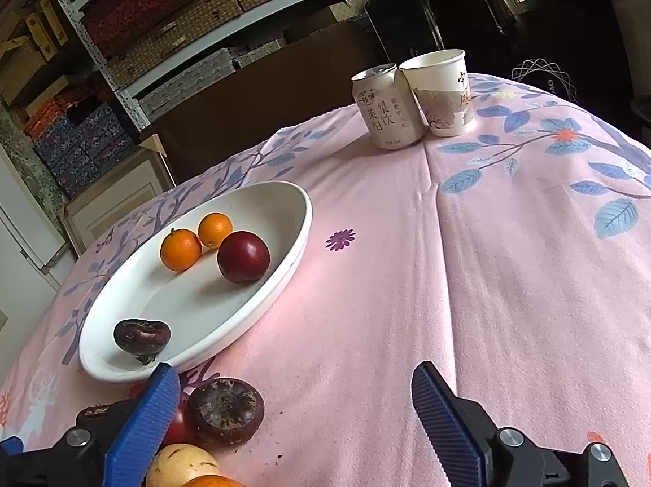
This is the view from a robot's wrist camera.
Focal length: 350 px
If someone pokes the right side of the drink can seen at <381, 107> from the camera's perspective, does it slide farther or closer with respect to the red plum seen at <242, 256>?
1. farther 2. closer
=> 2.
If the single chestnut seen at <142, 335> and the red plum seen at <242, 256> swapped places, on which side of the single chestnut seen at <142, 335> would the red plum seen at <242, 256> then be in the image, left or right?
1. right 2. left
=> 2.
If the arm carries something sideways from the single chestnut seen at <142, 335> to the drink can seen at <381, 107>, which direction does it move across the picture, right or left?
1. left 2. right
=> 2.
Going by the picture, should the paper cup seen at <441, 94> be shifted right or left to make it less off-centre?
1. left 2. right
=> 1.
